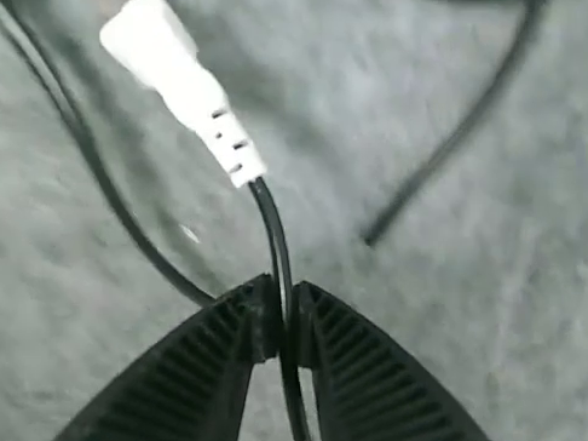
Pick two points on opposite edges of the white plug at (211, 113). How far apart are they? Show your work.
True span ~ 4.0 cm
Endpoints: (121, 8), (263, 174)
Span in pixels = sqrt((263 - 121)**2 + (174 - 8)**2) = 218 px
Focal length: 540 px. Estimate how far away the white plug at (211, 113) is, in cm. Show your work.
Depth = focal length * true span / span in pixels = 540 * 4.0 / 218 = 9.9 cm
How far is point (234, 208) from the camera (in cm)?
14.3
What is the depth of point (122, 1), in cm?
12.1
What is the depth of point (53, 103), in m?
0.127
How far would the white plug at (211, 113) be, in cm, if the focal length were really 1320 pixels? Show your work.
Depth = focal length * true span / span in pixels = 1320 * 4.0 / 218 = 24.2 cm
